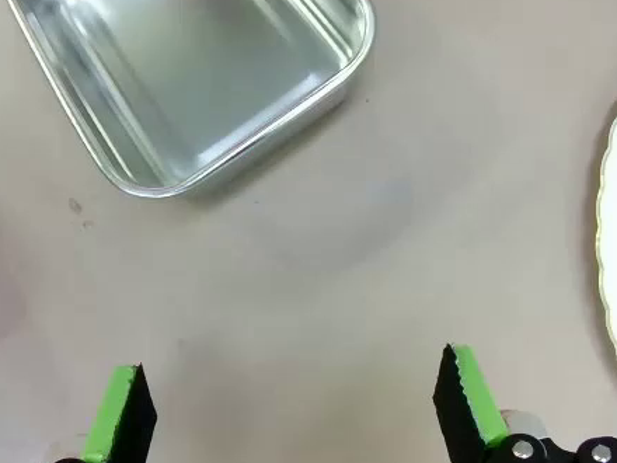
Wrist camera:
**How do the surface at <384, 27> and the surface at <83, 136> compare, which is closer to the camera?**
the surface at <83, 136>

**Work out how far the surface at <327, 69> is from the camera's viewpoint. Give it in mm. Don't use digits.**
two hundred forty-two millimetres

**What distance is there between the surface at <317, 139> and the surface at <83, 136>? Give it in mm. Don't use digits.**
one hundred nine millimetres

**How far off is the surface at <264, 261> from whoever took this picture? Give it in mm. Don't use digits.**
two hundred thirty-nine millimetres

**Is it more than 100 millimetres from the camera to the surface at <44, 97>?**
yep

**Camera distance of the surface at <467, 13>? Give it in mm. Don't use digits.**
two hundred forty-two millimetres

